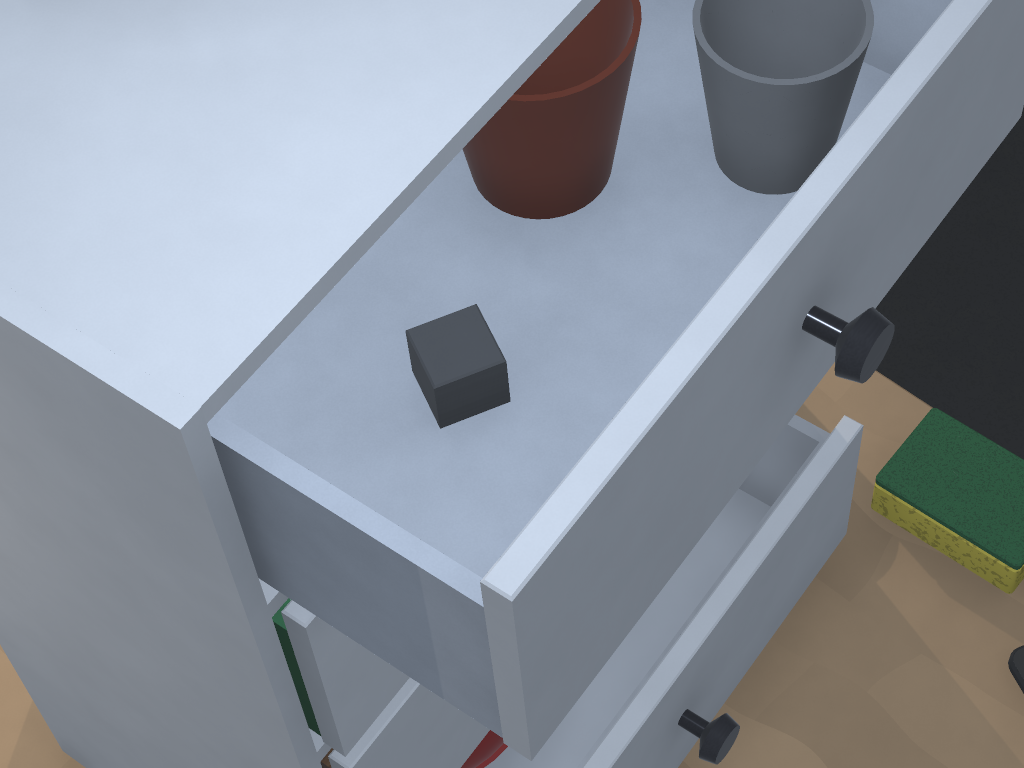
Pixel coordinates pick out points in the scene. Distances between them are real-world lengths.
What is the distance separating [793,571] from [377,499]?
42.7 cm

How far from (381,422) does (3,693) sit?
0.50 metres

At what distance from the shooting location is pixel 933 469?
3.955ft

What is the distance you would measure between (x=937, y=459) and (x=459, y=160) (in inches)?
18.16

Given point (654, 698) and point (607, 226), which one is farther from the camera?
point (654, 698)

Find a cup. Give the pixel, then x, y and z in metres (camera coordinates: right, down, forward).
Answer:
[778,114], at (0.103, -0.104, 0.791)

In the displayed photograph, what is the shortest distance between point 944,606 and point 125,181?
66.0cm

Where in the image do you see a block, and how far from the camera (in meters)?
[458,365], 0.770 meters

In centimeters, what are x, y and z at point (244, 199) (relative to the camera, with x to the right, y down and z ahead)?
(-9.0, -6.2, 68.9)

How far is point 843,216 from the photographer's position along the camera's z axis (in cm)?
71.1

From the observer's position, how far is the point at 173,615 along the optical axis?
806mm

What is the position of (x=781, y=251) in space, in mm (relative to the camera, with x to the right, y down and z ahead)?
(89, -44, 679)

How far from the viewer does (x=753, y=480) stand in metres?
1.21

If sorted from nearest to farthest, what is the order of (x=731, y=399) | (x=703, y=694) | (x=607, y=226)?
1. (x=731, y=399)
2. (x=607, y=226)
3. (x=703, y=694)

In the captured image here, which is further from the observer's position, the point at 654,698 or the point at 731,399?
the point at 654,698

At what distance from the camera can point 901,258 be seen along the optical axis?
2.648 ft

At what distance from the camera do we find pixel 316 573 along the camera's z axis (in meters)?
0.71

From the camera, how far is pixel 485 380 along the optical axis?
0.78 m

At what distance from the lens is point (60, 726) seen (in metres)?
1.13
